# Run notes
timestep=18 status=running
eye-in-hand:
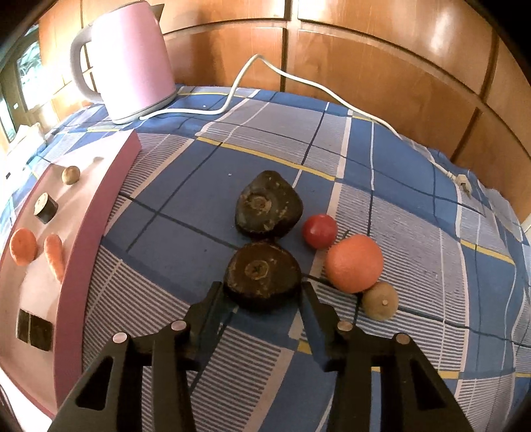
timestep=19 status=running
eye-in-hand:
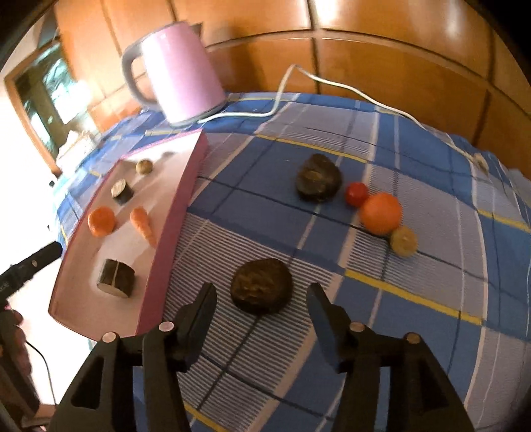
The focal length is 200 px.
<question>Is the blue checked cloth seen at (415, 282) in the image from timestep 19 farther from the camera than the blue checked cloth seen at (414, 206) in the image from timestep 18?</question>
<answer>No</answer>
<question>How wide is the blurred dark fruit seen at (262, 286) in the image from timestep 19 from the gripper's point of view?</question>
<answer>0.042 m</answer>
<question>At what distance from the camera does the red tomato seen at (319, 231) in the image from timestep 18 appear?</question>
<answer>0.134 m</answer>
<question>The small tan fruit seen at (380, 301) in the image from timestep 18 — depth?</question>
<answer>0.104 m</answer>
